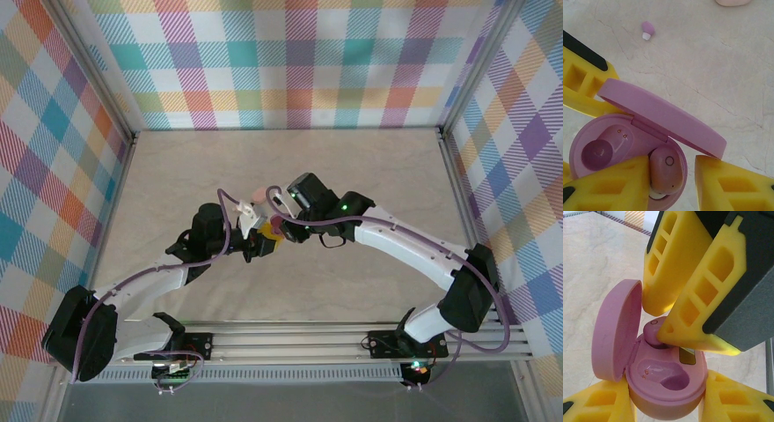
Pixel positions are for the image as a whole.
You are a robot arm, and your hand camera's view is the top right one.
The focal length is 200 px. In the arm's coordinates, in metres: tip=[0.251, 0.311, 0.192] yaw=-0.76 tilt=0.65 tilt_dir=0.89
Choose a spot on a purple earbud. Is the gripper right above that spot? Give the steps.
Purple earbud: pixel (666, 168)
Where the gripper would land: (671, 165)
Error right in the picture ≈ -0.002 m
Error up in the picture ≈ -0.001 m
Picture right, in the arm's axes = (cos(yaw), sin(yaw)) = (cos(-0.76), sin(-0.76)) = (0.725, -0.689)
Picture up, in the arm's axes = (-sin(yaw), cos(yaw)) = (0.689, 0.725)
Move = error right · picture right + error up · picture up = -0.002 · (0.725, -0.689) + (-0.001) · (0.689, 0.725) = (-0.002, 0.001) m
Goal = tip + move = (0.251, 0.311) + (-0.002, 0.001) = (0.249, 0.312) m
Length of the move = √((-0.002)² + 0.001²) = 0.002 m
Lined up (within 0.02 m)? 0.002 < 0.02, so yes
